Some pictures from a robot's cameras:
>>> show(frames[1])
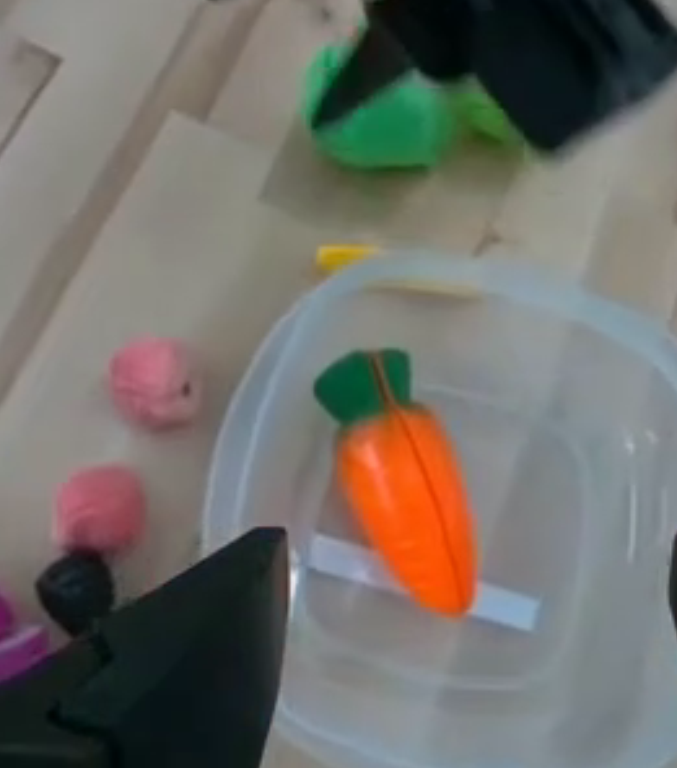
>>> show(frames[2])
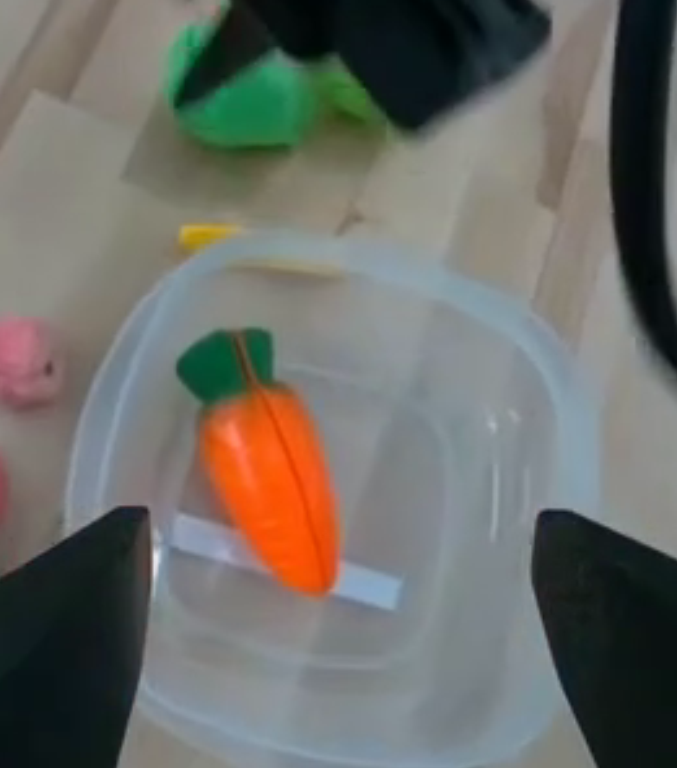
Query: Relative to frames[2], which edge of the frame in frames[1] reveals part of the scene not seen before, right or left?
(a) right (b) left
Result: b
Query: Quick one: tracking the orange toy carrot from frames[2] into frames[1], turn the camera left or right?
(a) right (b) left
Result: a
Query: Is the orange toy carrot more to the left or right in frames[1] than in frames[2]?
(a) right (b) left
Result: a
